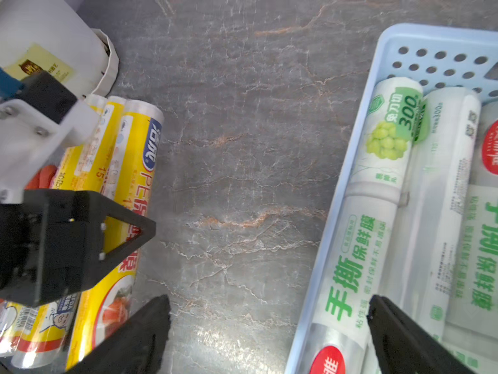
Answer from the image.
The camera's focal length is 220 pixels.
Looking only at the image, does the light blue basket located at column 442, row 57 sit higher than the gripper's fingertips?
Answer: yes
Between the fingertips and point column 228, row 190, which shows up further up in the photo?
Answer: point column 228, row 190
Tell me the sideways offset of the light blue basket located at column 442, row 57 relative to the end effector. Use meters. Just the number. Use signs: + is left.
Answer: -0.153
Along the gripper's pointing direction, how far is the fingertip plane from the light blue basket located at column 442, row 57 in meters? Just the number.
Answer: 0.156
